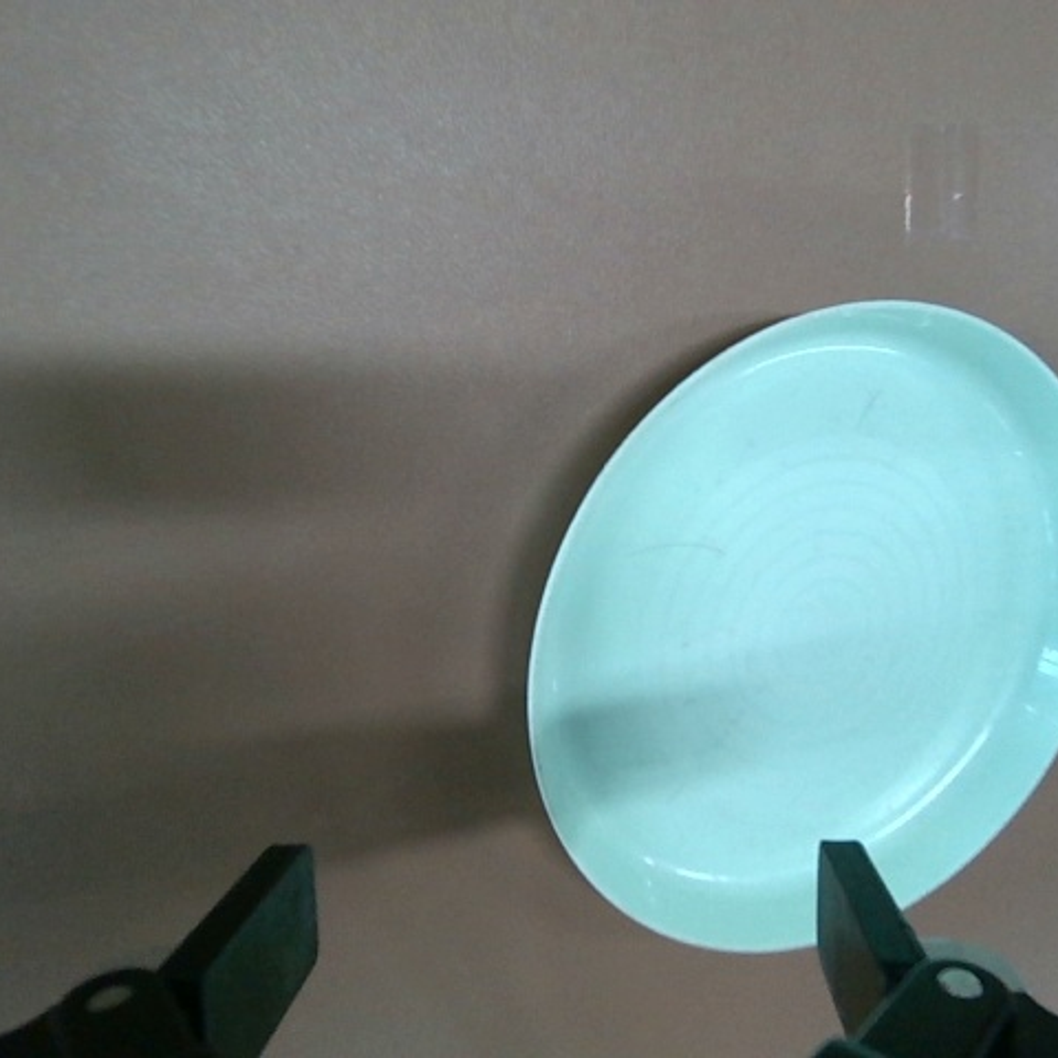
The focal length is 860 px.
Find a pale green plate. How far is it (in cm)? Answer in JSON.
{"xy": [825, 631], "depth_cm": 24.6}
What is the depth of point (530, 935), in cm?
23.7
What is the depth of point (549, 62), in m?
0.180
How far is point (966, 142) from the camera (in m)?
0.222
